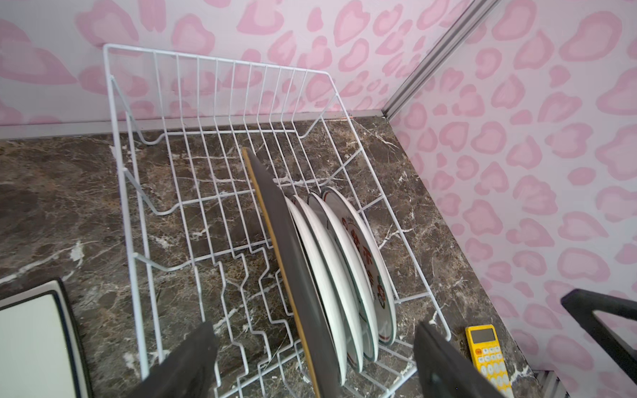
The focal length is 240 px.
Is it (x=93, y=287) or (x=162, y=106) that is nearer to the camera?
(x=93, y=287)

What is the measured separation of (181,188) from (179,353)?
0.333 m

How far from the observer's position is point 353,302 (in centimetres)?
21.0

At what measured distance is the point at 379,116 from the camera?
721mm

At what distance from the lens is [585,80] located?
1.468ft

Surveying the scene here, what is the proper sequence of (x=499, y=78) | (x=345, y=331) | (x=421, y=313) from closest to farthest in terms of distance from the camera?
1. (x=345, y=331)
2. (x=421, y=313)
3. (x=499, y=78)

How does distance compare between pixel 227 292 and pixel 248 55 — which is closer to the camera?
pixel 227 292

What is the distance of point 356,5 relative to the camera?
1.315 feet

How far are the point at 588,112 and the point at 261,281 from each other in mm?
647

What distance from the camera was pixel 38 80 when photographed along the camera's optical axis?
284mm

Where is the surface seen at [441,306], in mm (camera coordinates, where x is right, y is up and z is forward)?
(249, -205, 495)

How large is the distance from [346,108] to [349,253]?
20.28 inches

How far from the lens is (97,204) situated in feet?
0.993

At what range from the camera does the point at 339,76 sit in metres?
0.528

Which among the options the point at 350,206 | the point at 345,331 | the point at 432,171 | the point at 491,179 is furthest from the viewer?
the point at 432,171

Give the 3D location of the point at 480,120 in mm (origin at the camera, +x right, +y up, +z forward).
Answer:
(390, 176, 585)

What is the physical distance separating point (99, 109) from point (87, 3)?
0.474ft

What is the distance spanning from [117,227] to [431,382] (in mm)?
370

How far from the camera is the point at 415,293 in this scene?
1.568 ft

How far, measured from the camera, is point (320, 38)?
42.2 centimetres

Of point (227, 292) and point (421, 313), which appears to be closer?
point (227, 292)

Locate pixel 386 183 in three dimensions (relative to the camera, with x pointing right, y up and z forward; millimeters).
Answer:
(162, 35, 579)

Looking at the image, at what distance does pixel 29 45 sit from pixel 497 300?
0.962 m
